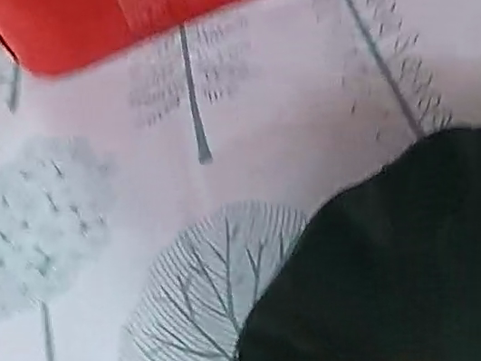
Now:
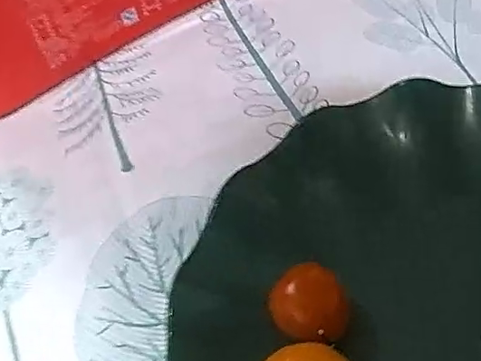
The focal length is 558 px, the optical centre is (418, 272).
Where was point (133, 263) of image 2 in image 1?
[199, 276]
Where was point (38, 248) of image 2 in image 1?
[90, 237]
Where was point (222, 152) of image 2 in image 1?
[320, 157]
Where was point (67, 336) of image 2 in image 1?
[111, 349]
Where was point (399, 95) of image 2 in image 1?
out of view
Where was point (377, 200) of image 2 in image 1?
out of view
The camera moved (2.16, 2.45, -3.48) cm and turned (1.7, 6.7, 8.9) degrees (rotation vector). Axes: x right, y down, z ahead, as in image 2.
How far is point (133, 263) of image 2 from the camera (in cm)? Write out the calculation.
Match in image 1: (199, 276)
Lens distortion: too large to triangulate
Estimated depth ≈ 21.6 cm
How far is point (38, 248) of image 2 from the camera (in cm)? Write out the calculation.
Match in image 1: (90, 237)
Lens distortion: too large to triangulate
Estimated depth ≈ 21.3 cm
